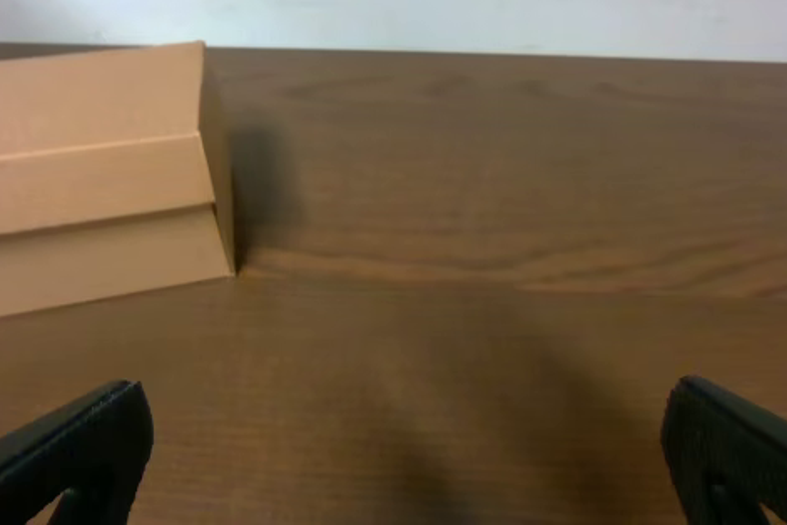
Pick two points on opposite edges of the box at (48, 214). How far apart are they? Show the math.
True size ≈ 15.4 cm
Opposite edges: (35, 58), (57, 305)
Apparent size = √((57 − 35)² + (305 − 58)²) = 248 px
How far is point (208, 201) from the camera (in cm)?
28.9
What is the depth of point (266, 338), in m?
0.298
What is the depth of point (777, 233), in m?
0.368
